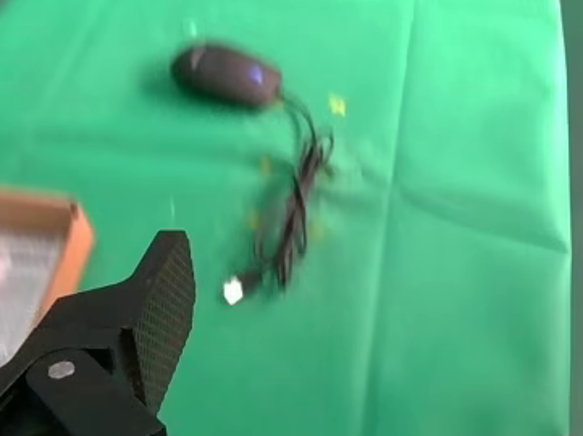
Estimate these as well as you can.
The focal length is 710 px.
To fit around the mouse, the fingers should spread 4.6 cm.
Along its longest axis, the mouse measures 9.4 cm.
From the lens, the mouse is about 60.0 cm away.
